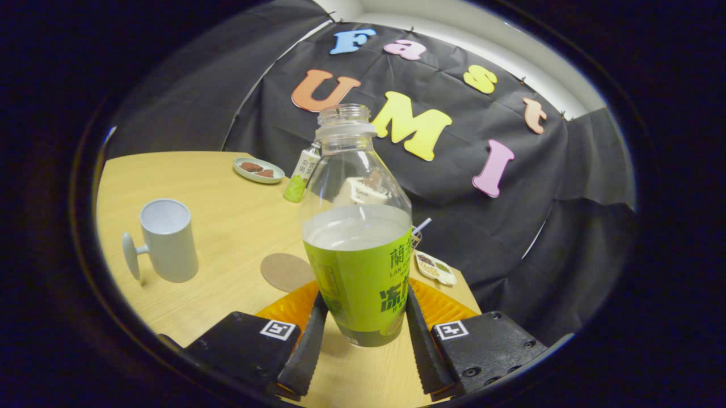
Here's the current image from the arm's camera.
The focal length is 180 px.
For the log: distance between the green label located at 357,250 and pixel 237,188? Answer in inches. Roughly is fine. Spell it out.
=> twenty-one inches
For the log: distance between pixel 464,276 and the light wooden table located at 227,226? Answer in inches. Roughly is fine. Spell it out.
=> thirty-six inches
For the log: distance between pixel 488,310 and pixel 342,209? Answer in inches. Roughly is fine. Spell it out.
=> thirty-eight inches
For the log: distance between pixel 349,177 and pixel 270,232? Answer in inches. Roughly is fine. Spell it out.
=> fourteen inches
